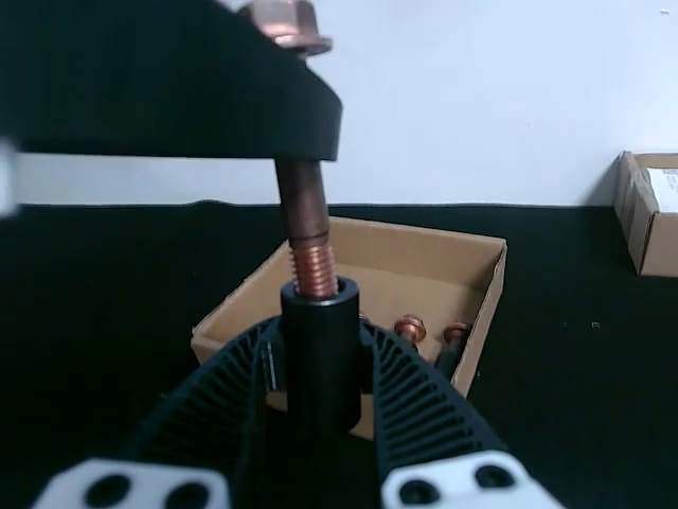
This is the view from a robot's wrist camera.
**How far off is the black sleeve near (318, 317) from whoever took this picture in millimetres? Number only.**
114

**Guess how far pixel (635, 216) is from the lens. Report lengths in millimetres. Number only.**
350

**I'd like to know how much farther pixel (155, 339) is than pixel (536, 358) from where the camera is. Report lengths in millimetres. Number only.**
67

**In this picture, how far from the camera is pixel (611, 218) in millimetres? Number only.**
407

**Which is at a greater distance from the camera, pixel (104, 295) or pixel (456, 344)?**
pixel (104, 295)

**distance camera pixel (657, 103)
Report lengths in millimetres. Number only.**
373

